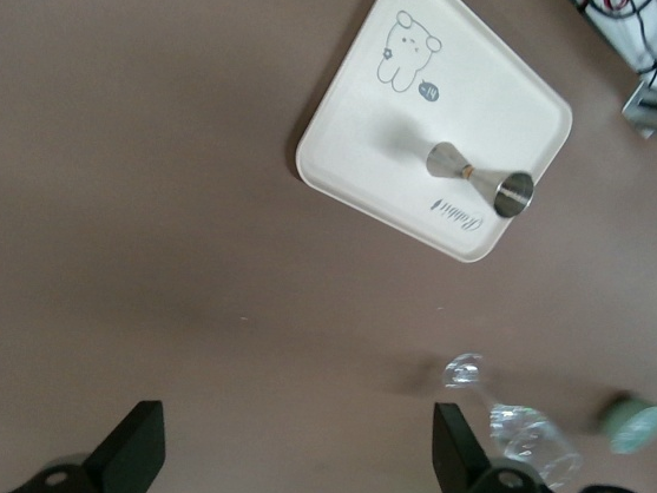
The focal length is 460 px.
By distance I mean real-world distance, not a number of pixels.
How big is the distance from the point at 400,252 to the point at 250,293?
187 millimetres

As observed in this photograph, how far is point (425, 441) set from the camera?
30.15 inches

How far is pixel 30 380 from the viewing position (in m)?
0.449

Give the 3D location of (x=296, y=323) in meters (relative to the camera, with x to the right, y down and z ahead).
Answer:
(-0.038, 0.093, 0.547)

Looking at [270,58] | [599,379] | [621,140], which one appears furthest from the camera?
[599,379]

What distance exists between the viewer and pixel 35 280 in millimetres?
409

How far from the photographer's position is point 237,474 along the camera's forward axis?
0.626m

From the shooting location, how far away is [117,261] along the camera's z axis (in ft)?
1.411

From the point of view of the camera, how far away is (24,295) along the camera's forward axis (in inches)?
16.20

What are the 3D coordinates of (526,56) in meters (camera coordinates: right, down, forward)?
(0.216, -0.207, 0.500)

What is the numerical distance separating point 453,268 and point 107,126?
0.435 metres

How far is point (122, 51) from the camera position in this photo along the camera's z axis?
35.8cm

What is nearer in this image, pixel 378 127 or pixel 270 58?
pixel 270 58

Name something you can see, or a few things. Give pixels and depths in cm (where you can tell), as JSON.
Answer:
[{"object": "cream rabbit tray", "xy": [465, 99], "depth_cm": 49.5}, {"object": "steel jigger", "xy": [478, 181], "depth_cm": 45.1}, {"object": "clear stemmed glass", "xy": [512, 425]}]

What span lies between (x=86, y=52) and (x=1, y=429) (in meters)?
0.386

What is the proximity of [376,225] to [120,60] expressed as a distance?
301 millimetres

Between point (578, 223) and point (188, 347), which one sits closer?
point (188, 347)

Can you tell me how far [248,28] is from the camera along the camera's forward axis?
386 mm
